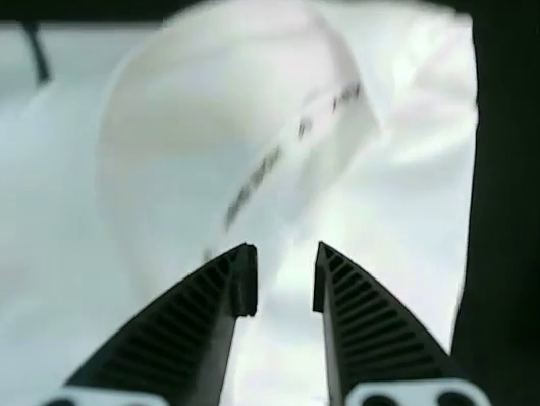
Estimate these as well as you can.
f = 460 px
### Measured from the camera, is the point at (534,18) farther than the point at (106,401)?
A. Yes
B. No
A

### Given 30 cm, is the point at (539,110) nearer the camera than that?
A. No
B. Yes
B

### What is the distance between the camera and the point at (536,104)?
A. 26.9 cm
B. 15.6 cm
C. 9.1 cm
B

### The point at (176,353) vs the point at (516,39), which is nearer the lens?
A. the point at (516,39)
B. the point at (176,353)
B

### Can you measure the point at (536,104) to the point at (176,353)?
A. 14.4 cm
B. 57.2 cm
C. 28.7 cm
D. 7.2 cm
A

### How far off is the point at (516,16) from whoever took this picture?
A. 31.1 cm
B. 124.7 cm
C. 15.5 cm
D. 62.2 cm
C

### what is distance between the point at (516,39) and the point at (106,401)
A. 16.3 cm
B. 9.9 cm
A

